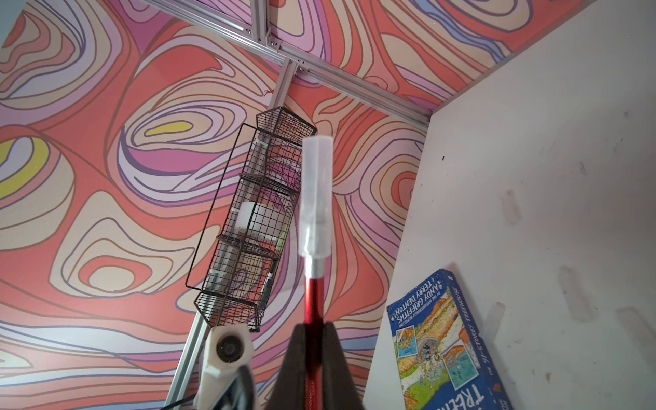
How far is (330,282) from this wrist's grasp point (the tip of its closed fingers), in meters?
0.490

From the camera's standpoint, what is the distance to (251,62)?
578 mm

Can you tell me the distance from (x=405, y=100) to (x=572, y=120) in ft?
1.276

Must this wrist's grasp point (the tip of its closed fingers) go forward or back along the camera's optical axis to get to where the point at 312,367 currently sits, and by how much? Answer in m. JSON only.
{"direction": "back", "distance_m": 0.026}

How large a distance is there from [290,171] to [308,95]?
0.666 feet

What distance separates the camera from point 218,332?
0.648 feet

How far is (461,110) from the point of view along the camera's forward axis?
0.474 m

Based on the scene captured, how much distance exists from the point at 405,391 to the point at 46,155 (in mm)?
782

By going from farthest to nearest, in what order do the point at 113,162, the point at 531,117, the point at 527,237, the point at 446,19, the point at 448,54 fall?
the point at 113,162
the point at 448,54
the point at 446,19
the point at 531,117
the point at 527,237

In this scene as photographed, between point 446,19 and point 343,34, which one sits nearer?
point 446,19

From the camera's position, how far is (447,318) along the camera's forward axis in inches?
12.45

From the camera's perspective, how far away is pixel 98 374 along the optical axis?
1.500ft

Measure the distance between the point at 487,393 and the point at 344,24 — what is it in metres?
0.598

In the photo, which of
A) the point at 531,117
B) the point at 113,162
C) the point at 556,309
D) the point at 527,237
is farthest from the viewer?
the point at 113,162

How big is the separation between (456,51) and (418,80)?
99 millimetres

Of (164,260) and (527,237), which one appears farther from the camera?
(164,260)

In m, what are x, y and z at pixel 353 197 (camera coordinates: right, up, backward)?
(0.094, 0.018, -0.599)

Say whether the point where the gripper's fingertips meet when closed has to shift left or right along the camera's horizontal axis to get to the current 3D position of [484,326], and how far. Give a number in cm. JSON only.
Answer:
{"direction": "right", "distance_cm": 21.0}

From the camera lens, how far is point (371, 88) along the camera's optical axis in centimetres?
60.4

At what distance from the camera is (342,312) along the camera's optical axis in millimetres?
565

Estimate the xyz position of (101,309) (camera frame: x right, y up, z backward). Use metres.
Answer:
(-0.438, -0.200, -0.468)

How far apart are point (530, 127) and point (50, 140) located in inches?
34.15

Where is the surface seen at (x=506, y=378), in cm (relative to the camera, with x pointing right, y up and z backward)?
(20.7, -17.6, -25.0)

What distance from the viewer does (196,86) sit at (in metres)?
0.547

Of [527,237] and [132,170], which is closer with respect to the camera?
[527,237]

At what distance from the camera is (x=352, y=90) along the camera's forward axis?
0.603 metres

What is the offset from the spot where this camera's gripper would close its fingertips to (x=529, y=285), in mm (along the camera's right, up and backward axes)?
(238, -33, -162)
